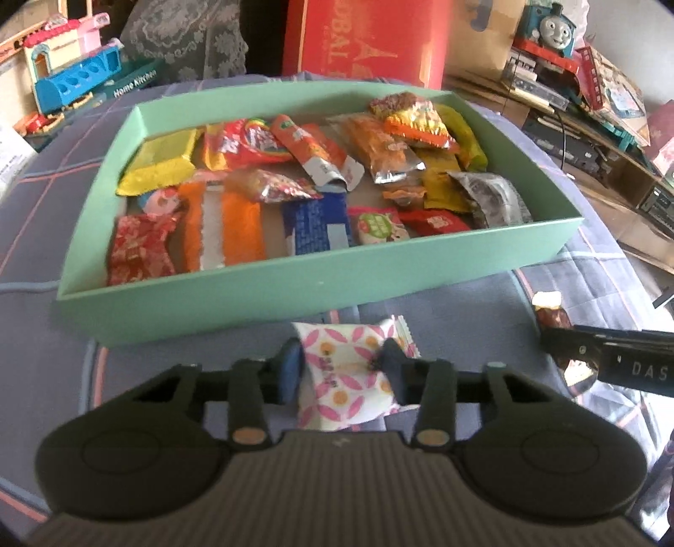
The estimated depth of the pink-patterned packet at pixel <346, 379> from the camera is 14.3 cm.
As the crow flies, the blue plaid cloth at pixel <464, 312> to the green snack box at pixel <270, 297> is 13.2 cm.
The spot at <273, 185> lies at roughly 21.1 cm from the camera.
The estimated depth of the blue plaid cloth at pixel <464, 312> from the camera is 20.6 cm.
